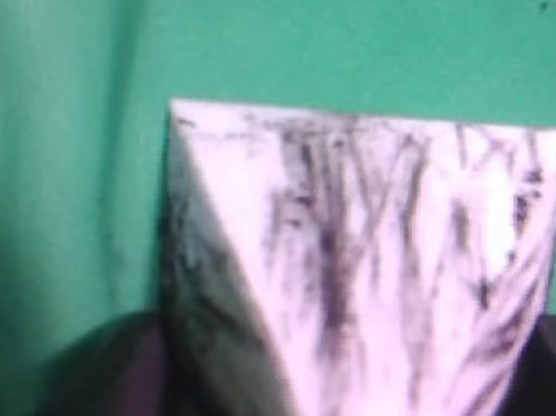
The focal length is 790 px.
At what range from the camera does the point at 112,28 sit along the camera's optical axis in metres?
0.114

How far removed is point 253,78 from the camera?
117mm

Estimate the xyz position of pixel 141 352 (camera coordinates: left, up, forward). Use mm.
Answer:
(18, -19, 111)

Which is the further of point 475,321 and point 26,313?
point 26,313

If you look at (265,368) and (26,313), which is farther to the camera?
(26,313)

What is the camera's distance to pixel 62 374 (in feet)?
0.326

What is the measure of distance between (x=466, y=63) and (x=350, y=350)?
0.155ft

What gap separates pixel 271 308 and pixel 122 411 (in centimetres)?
2.5

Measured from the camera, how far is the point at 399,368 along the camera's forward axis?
0.099m

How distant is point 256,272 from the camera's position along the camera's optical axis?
99 mm

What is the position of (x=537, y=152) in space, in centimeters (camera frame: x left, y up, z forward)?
(-3.6, 0.8, 10.8)

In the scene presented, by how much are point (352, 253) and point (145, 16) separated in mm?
46

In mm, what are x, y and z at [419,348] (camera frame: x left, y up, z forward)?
(-18, -17, 99)

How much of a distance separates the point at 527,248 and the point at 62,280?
0.217 ft

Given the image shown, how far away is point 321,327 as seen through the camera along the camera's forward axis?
0.321 feet

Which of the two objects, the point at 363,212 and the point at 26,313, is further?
the point at 26,313

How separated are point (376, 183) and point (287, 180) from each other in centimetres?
1.1

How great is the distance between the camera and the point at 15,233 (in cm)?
12.0

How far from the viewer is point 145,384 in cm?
11.3

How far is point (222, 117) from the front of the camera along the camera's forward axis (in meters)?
0.106
